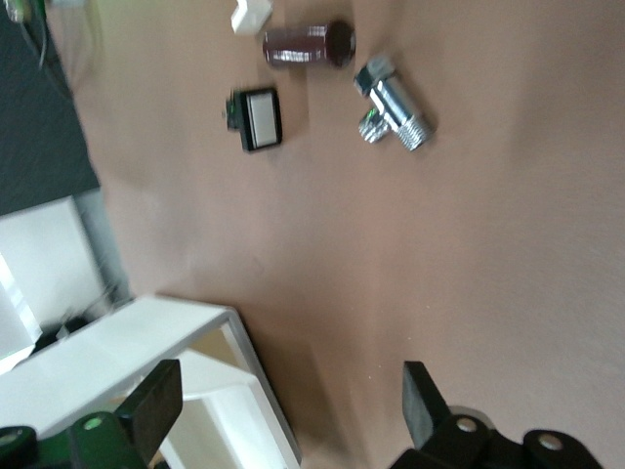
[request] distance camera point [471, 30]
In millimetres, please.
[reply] Approximately 200 mm.
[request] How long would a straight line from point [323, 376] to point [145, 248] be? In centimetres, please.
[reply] Approximately 44.0 cm.
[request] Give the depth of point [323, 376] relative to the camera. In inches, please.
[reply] Approximately 17.5 in.
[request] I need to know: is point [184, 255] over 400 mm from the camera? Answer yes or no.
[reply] Yes.
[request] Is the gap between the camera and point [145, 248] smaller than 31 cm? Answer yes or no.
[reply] No.
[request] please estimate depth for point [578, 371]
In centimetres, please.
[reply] Approximately 23.2 cm.
